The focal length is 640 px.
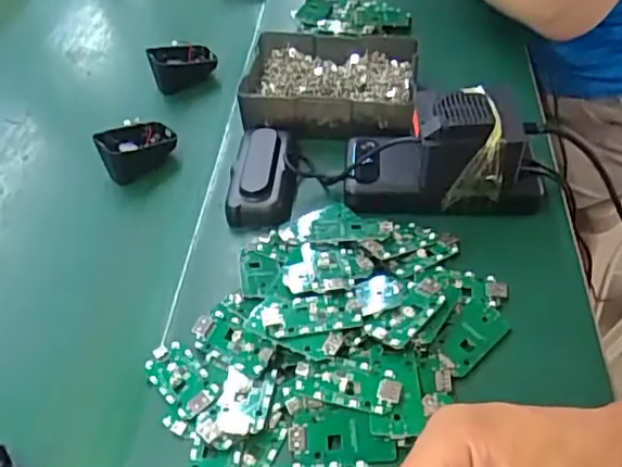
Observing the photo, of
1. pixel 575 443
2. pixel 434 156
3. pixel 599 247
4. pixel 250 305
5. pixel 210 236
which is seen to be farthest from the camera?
pixel 599 247

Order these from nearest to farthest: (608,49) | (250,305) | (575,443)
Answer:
(575,443)
(250,305)
(608,49)

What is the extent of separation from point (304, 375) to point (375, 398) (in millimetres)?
46

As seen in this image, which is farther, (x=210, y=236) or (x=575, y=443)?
(x=210, y=236)

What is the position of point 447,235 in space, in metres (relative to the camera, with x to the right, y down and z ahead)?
(0.106, 0.001, 0.493)

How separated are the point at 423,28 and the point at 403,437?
0.49m

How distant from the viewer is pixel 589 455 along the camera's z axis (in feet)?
0.82

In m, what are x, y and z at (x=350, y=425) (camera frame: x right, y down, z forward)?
(0.023, 0.115, 0.379)

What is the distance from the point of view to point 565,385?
1.364 ft

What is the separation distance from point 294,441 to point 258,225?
193 mm

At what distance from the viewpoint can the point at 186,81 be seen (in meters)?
0.68

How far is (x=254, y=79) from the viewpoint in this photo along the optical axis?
2.079ft

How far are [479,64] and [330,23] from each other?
17.3cm

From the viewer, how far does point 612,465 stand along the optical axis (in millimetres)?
251

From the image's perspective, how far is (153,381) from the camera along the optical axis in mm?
423

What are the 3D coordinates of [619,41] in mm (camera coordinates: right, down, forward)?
(348, -216, 719)

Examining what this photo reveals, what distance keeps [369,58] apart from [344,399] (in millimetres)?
374

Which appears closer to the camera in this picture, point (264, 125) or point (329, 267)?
point (329, 267)

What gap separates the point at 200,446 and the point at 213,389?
0.125 ft

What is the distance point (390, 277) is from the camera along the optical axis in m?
0.45

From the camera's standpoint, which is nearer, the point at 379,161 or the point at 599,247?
the point at 379,161

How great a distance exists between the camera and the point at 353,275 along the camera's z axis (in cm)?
44.6

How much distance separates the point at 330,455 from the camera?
0.38m
